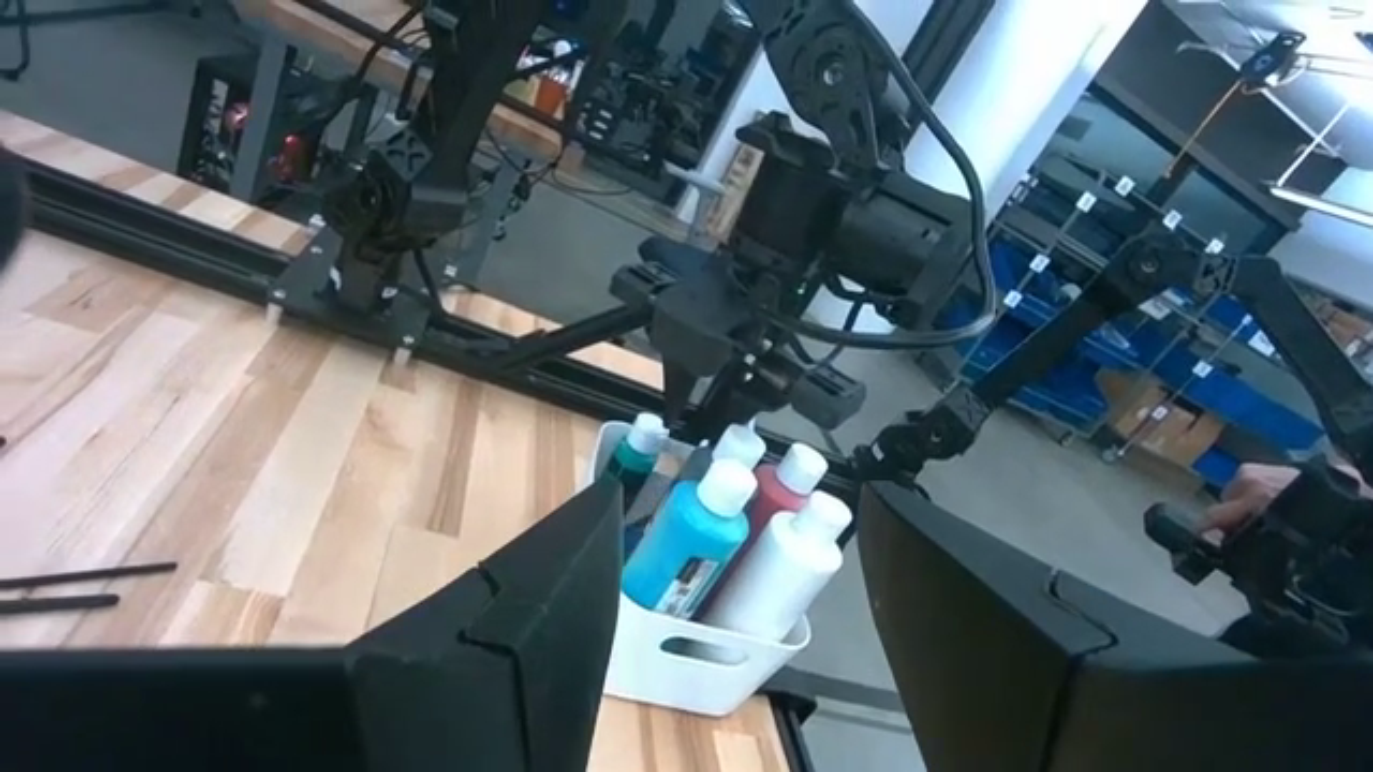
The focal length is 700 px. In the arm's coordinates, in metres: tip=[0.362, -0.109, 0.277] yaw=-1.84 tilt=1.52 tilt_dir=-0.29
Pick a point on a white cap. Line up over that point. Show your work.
White cap: at (726, 490)
Going straight down, the gripper lands: below the image
Gap right in the image ≈ 0.069 m
Gap up in the image ≈ 0.238 m
Image right, in the arm's axes = (cos(yaw), sin(yaw)) = (cos(-1.84), sin(-1.84)) = (-0.266, -0.964)
Image up, in the arm's axes = (-sin(yaw), cos(yaw)) = (0.964, -0.266)
Move = gap right * image right + gap up * image up = 0.069 * (-0.266, -0.964) + 0.238 * (0.964, -0.266) = (0.211, -0.130) m
Target = tip + move = (0.362, -0.109) + (0.211, -0.130) = (0.573, -0.239) m
Length of the move = sqrt(0.211^2 + (-0.130)^2) = 0.248 m
Lined up to begin with (within 0.02 m)? 0.248 >= 0.02, so no
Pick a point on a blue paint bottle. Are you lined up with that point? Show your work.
Blue paint bottle: at (698, 532)
Going straight down, the gripper lands: below the image
Gap right in the image ≈ 0.065 m
Gap up in the image ≈ 0.226 m
Image right, in the arm's axes = (cos(yaw), sin(yaw)) = (cos(-1.84), sin(-1.84)) = (-0.266, -0.964)
Image up, in the arm's axes = (-sin(yaw), cos(yaw)) = (0.964, -0.266)
Move = gap right * image right + gap up * image up = 0.065 * (-0.266, -0.964) + 0.226 * (0.964, -0.266) = (0.201, -0.123) m
Target = tip + move = (0.362, -0.109) + (0.201, -0.123) = (0.563, -0.232) m
Length of the move = sqrt(0.201^2 + (-0.123)^2) = 0.236 m
Lined up (within 0.02 m)? 0.236 >= 0.02, so no
